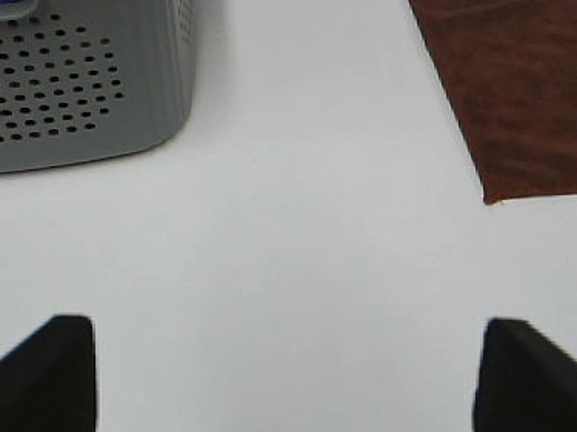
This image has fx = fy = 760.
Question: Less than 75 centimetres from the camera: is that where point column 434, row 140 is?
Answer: yes

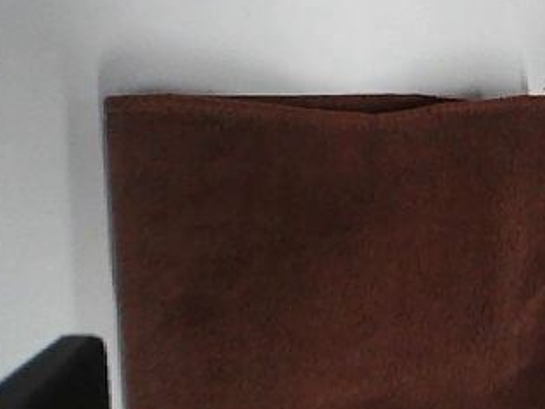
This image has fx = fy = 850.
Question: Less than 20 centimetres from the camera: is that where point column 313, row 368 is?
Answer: no

